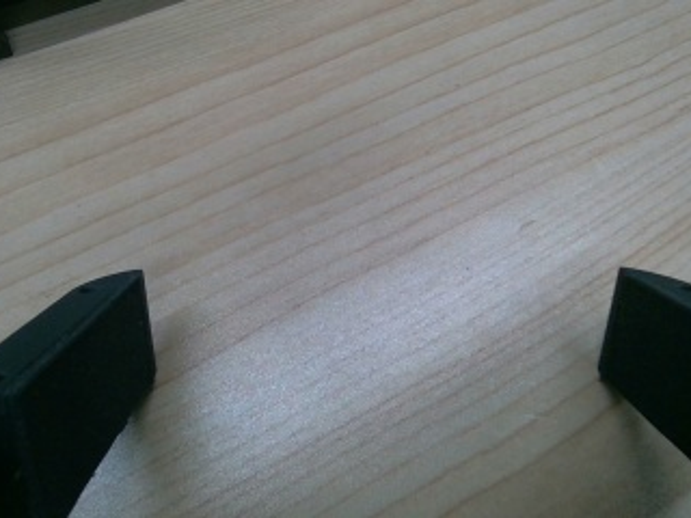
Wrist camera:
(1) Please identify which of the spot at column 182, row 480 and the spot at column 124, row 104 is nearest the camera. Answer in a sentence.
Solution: It's the spot at column 182, row 480.
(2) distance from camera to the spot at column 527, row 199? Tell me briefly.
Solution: Around 110 millimetres.
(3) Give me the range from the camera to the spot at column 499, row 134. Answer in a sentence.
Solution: It's 121 millimetres away.
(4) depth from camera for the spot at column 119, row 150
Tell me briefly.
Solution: 114 millimetres or so.
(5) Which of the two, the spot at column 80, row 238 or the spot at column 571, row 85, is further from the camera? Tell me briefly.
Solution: The spot at column 571, row 85, I'd say.
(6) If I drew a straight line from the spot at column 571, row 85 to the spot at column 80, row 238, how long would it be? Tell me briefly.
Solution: Best guess: 131 millimetres.
